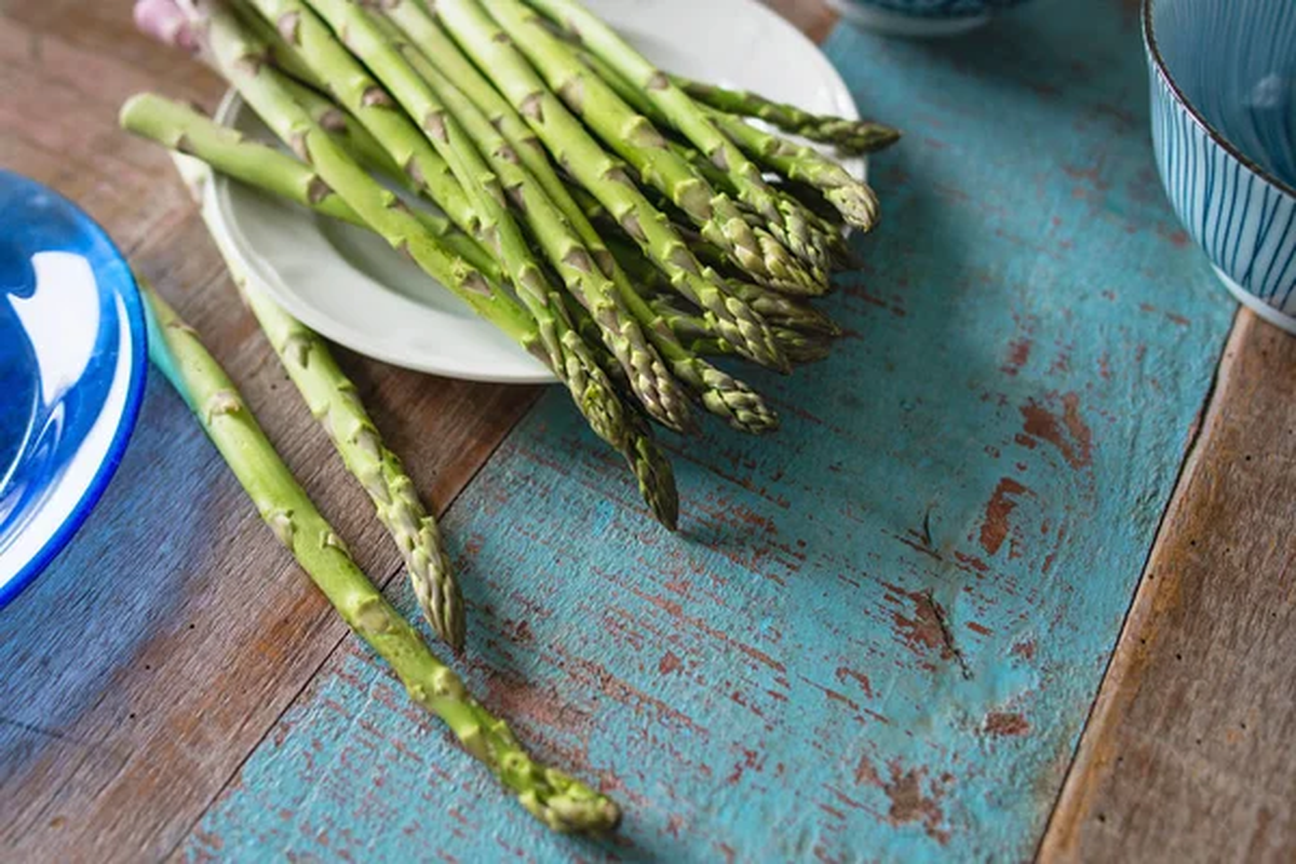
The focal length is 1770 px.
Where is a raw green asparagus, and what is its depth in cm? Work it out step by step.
Pixel: (353, 584)
Endpoints: (141, 281), (569, 830)
Size in the image = sqrt((569 - 141)^2 + (830 - 281)^2) = 696 px
Real size: about 17.5 cm
Distance from the camera = focal length * real size / size in the image = 1770 * 17.5 / 696 = 44.5 cm
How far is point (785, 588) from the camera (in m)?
0.451
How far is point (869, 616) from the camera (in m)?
0.446
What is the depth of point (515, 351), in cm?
47.6
